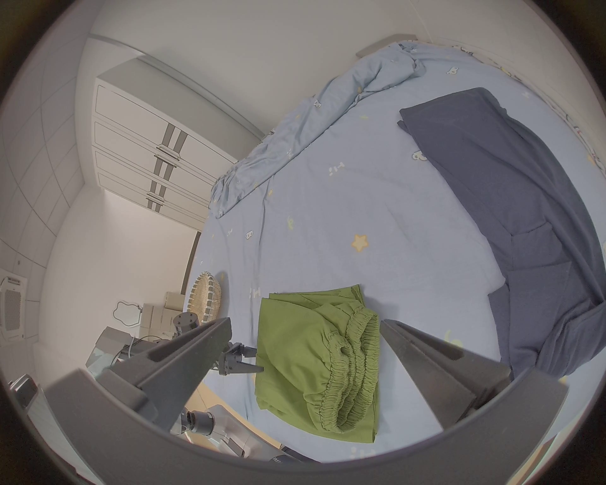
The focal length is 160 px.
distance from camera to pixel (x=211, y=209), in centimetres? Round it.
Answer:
114 cm from the camera.
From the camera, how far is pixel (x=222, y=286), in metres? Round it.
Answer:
0.63 m or so.
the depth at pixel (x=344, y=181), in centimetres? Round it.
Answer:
Pixel (x=344, y=181) sits about 40 cm away.
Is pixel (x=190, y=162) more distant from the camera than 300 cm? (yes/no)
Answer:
No.
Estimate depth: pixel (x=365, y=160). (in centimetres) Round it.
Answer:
It's 37 cm away.
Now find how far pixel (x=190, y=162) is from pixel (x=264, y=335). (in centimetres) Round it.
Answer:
Just about 156 cm.
